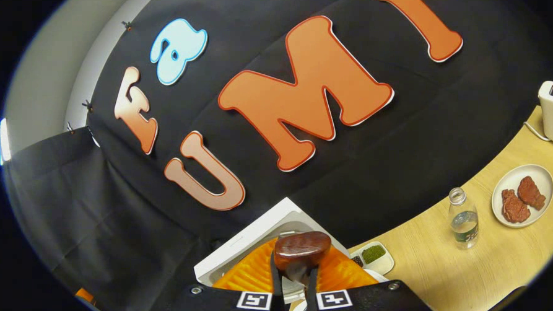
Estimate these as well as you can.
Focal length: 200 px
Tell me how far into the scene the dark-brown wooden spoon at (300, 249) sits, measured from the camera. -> 0.099 m
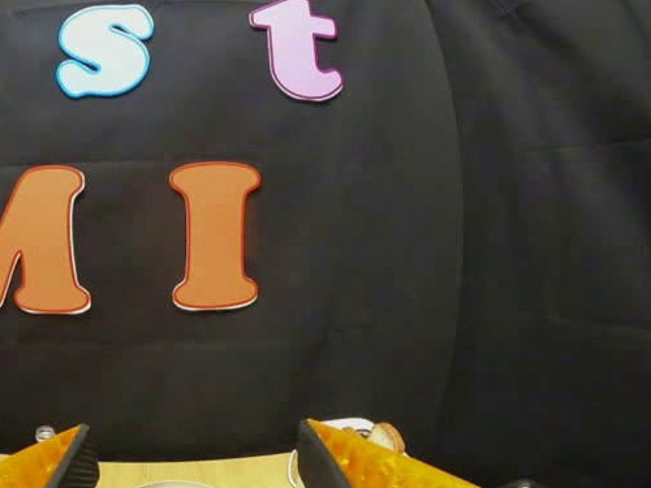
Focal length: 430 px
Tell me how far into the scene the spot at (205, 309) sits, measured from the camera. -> 0.729 m
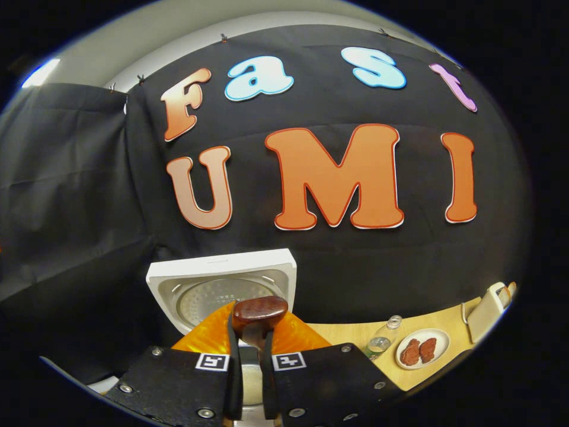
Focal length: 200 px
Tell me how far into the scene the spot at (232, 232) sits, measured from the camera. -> 0.566 m
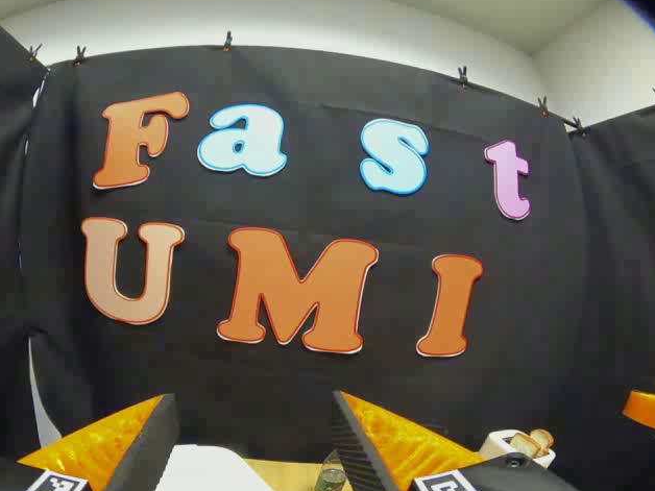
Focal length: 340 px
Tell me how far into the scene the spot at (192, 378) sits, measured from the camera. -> 0.733 m
